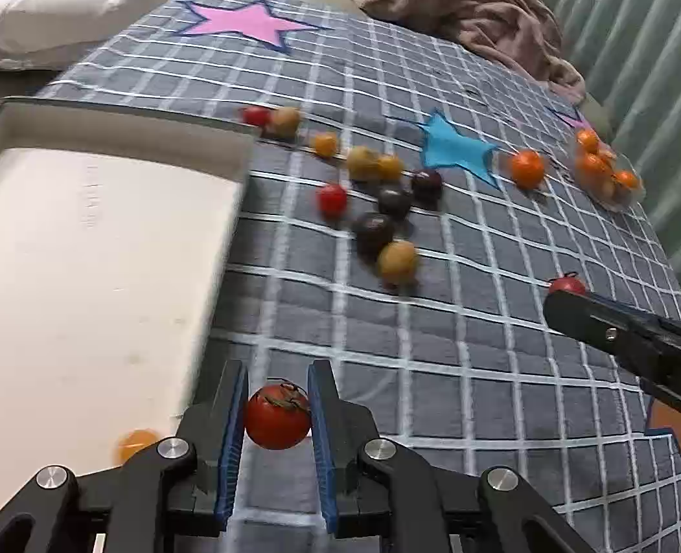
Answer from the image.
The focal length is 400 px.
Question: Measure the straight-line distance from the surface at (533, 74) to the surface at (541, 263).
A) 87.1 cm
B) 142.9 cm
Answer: A

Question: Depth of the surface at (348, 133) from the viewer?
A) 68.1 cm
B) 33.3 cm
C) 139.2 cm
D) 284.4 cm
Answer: B

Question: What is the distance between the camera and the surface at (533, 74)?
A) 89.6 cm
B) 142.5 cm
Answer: A

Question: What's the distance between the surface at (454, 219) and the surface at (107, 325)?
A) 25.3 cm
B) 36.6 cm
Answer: A

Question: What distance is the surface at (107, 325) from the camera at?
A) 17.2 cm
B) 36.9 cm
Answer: A

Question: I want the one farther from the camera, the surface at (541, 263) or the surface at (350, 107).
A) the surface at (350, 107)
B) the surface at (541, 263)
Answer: A

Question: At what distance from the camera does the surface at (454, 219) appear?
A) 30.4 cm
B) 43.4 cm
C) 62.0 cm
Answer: A

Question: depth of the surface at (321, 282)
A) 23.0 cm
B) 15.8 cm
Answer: A

